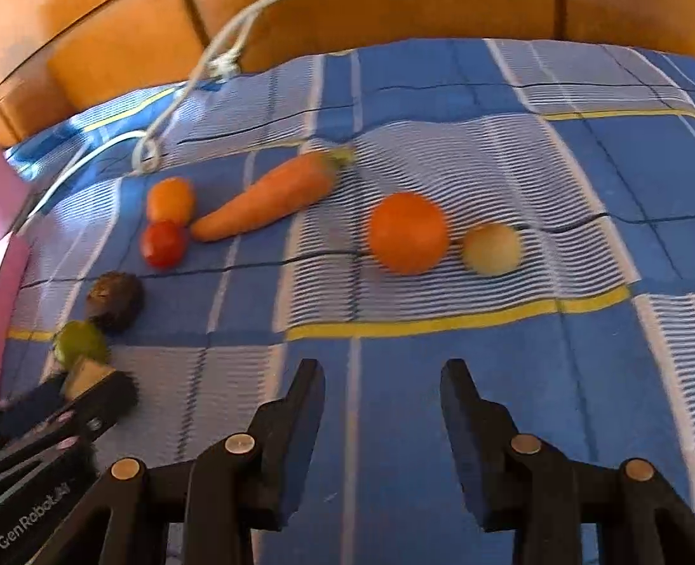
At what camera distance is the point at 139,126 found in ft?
1.246

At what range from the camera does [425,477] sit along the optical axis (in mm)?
128

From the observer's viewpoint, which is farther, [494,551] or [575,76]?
[575,76]

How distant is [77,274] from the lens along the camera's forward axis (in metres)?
0.247

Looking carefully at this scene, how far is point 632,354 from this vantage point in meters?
0.129

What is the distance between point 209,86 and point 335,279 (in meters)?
0.311

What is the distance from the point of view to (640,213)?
170 millimetres

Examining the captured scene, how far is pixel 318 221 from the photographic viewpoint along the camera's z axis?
0.224 m

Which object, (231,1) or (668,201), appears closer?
(668,201)

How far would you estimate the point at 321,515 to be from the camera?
12.7 centimetres

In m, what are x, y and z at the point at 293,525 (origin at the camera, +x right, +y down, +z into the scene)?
(-0.022, 0.092, 0.126)

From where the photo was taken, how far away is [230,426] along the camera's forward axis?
0.520 ft

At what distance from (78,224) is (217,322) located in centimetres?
20.9

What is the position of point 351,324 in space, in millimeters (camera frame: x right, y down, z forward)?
(2, 19, 176)

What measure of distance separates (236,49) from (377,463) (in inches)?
15.25

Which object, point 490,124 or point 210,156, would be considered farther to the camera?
point 210,156

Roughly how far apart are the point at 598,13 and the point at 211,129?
423 mm

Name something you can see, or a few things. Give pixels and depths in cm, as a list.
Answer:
- small pale fruit (492, 249): 16.2 cm
